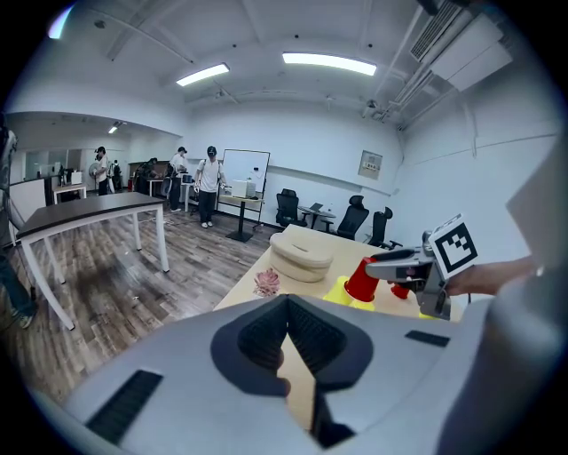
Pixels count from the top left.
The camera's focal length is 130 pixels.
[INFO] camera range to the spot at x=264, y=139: 2.7 m
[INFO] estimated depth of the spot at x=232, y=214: 3.3 m
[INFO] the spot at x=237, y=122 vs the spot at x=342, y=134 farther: the spot at x=237, y=122
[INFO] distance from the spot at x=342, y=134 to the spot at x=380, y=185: 1.3 m
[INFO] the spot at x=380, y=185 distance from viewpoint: 2.4 m
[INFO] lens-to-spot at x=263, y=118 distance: 2.6 m
